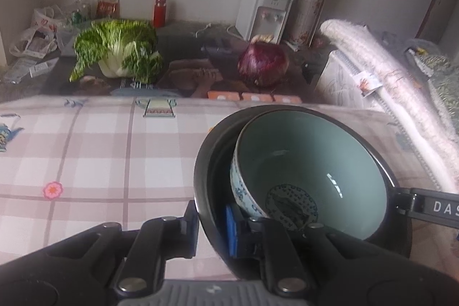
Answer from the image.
Would a robot that picked up the red onion and carried it to the pale blue ceramic bowl at (299, 170) need to move it farther from the camera or closer to the camera? closer
If the robot picked up the red onion, which way would it have to carry it in the image to reach the pale blue ceramic bowl at (299, 170), down or up? down
Is the red onion narrow enough for the jaws at an opening of 40 millimeters? no
